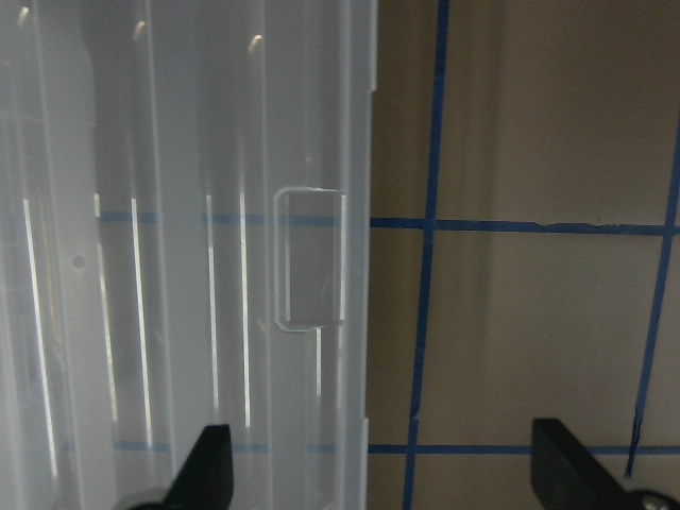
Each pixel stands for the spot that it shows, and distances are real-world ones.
Measure pixel (299, 293) to pixel (442, 221), straight line. No need to be exact. About 153 mm.
Camera distance of pixel (223, 343)? No need to be exact. About 485 mm.
what is distance of pixel (615, 271) to the camera
No need to be exact. About 481 mm.
How far into the scene is pixel (245, 438), counting from the camera? No need to be exact. About 504 mm.
How far is pixel (299, 293) from where the picture was taken? No need to be exact. About 477 mm.
